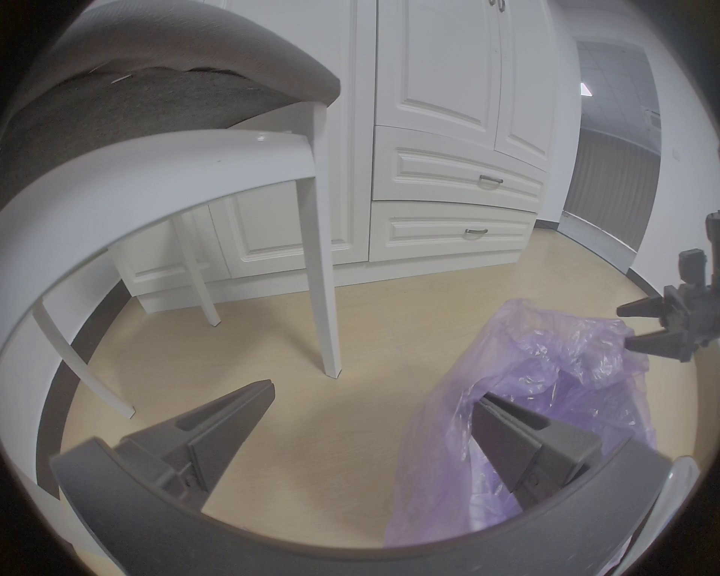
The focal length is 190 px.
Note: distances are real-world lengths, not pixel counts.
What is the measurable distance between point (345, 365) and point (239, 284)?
0.39m

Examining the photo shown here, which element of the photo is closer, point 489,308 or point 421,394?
point 421,394

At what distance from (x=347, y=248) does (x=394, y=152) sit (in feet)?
0.92

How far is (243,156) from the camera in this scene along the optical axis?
0.09 meters

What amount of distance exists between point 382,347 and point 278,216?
0.40m

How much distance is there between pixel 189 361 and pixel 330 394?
361mm

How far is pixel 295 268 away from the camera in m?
0.53

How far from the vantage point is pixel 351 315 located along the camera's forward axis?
1.698 ft

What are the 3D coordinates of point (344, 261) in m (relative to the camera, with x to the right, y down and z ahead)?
(-0.045, -0.078, 0.563)

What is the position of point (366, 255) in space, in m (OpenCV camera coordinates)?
(0.022, -0.099, 0.569)

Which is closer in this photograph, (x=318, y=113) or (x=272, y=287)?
(x=318, y=113)

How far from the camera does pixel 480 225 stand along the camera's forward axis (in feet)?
2.00

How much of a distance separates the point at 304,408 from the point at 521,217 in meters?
0.98

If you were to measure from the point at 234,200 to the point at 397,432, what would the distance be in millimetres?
587

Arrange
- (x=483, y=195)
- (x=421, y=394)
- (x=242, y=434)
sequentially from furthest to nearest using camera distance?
(x=483, y=195) > (x=421, y=394) > (x=242, y=434)

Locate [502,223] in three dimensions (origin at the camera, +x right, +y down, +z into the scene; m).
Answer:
(0.554, -0.252, 0.628)

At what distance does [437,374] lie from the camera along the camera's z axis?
0.37 meters

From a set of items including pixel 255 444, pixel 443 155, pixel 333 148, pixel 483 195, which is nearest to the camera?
pixel 255 444

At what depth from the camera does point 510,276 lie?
0.70 metres

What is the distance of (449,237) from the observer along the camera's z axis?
1.995ft

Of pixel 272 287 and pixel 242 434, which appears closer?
pixel 242 434

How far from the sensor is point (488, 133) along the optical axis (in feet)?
1.36

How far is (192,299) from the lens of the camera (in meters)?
0.50
